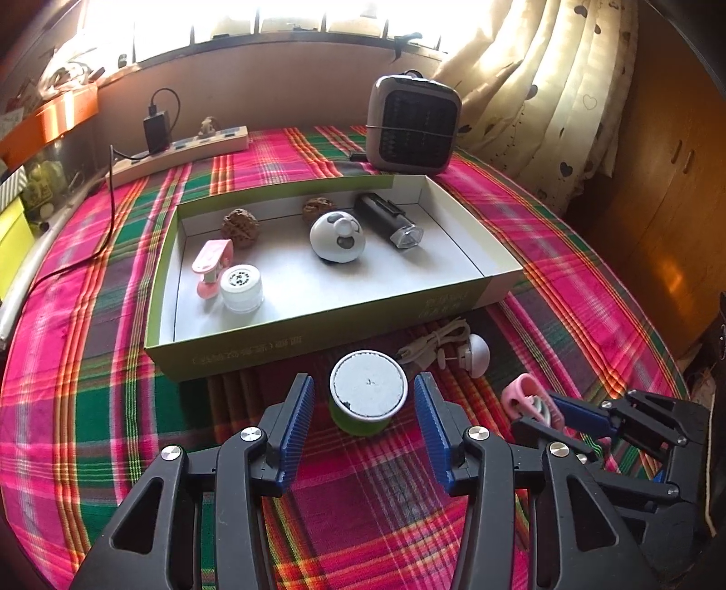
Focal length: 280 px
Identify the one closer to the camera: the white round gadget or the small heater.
The white round gadget.
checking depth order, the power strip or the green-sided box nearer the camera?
The green-sided box.
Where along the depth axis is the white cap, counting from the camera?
~0.155 m.
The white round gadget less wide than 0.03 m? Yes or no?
No.
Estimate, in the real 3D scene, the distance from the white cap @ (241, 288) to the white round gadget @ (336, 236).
~0.080 m.
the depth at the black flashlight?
~0.217 m.
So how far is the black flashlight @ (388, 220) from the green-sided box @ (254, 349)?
~0.146 m.
